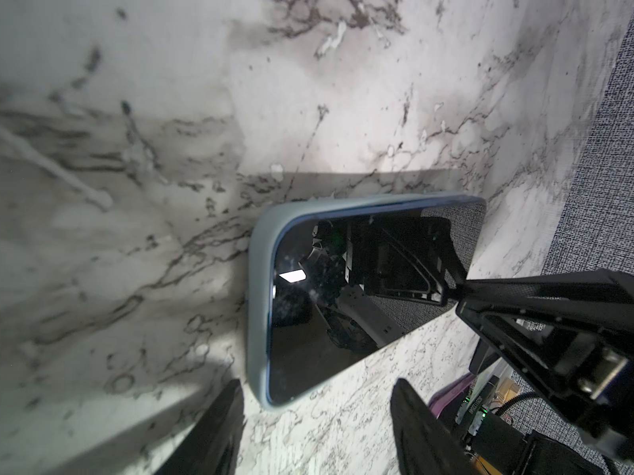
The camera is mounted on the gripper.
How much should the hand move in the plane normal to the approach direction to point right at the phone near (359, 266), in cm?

1.9 cm right, 3.2 cm up

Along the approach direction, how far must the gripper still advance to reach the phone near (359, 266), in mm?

30 mm

